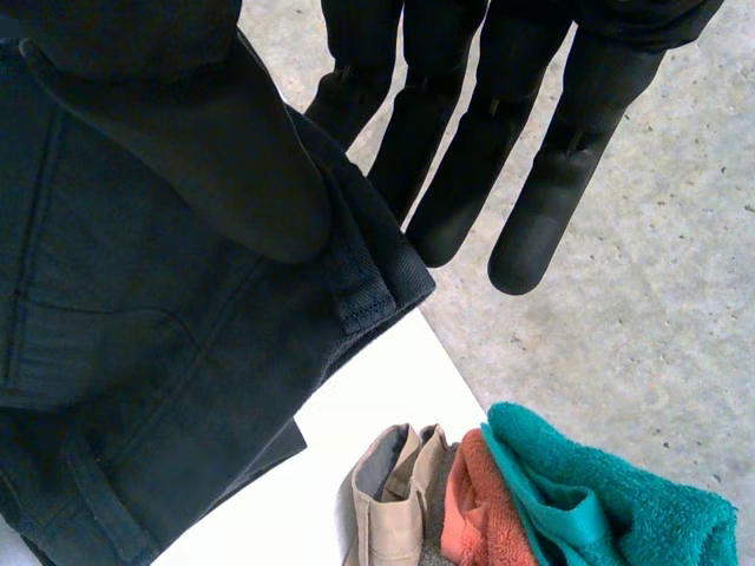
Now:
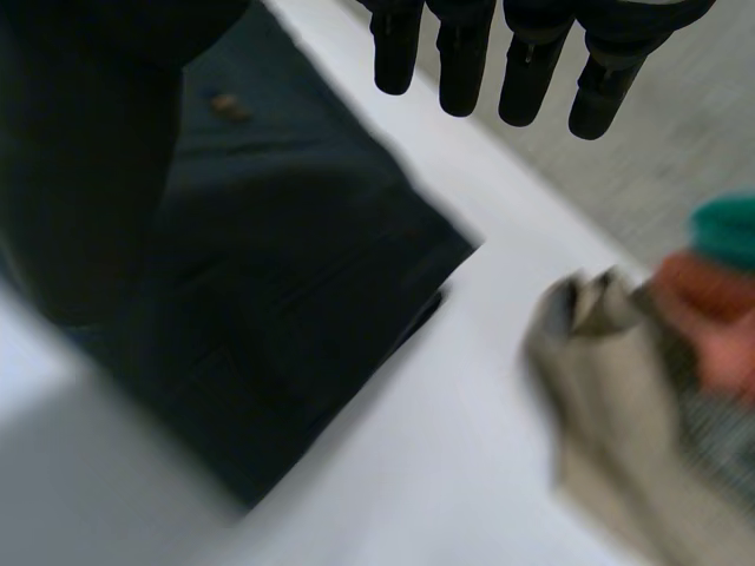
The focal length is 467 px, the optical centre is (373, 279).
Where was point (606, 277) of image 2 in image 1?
[428, 433]
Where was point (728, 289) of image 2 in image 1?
[484, 479]
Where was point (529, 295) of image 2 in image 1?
[369, 432]
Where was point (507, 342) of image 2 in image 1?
[334, 475]
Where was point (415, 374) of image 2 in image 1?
[247, 498]
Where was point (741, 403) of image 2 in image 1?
out of view
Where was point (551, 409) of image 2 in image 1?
[350, 538]
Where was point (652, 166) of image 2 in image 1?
[507, 333]
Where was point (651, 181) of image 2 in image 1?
[504, 344]
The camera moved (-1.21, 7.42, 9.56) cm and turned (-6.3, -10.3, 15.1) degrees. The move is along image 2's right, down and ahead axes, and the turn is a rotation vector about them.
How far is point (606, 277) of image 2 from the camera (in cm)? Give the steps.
Match in image 1: (428, 433)
Lens distortion: small
With the camera's turn undone = (428, 433) rotated by (6.3, 10.3, -15.1) degrees = (545, 353)
Parallax in y = 353 - 277 = 76 px
Pixels from centre = 353 - 279 = 74 px
Depth = (focal length × move down - pixels from centre × move ahead) / parallax = (467 × 7.42 - 74 × 9.56) / 76 = (3465.14 - 707.44) / 76 = 2757.7 / 76 = 36.3 cm
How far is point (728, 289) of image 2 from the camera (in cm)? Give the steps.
Match in image 1: (484, 479)
Lens distortion: small
With the camera's turn undone = (484, 479) rotated by (6.3, 10.3, -15.1) degrees = (615, 385)
Parallax in x = 615 - 728 = -113 px
Pixels from centre = 615 - 373 = 242 px
Depth = (focal length × move right - pixels from centre × move ahead) / parallax = (467 × (-1.21) - 242 × 9.56) / (-113) = (-565.07 - 2313.52) / (-113) = -2878.59 / (-113) = 25.5 cm
